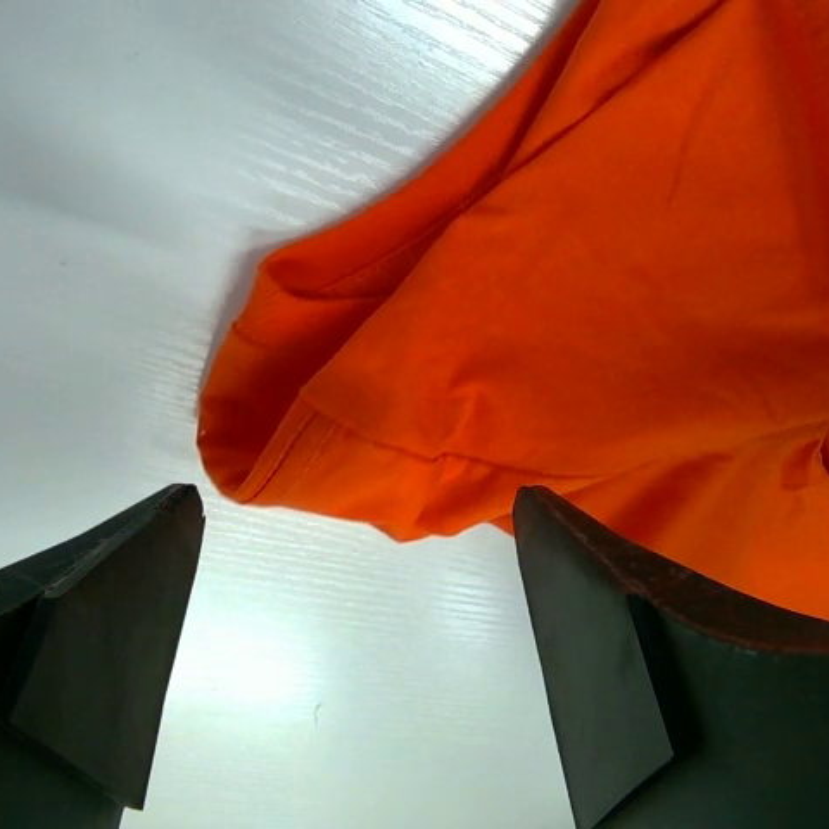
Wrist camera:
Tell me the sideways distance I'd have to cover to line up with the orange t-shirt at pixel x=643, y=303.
9.2 cm to the right
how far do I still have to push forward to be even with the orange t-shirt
8.7 cm
